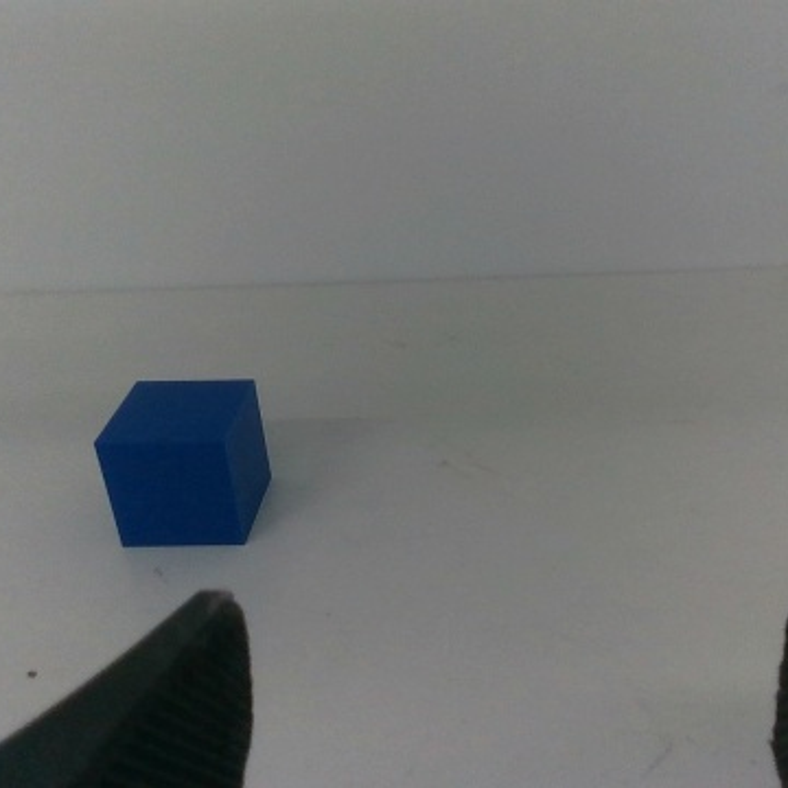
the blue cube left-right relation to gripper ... left
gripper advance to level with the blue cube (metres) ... 0.256
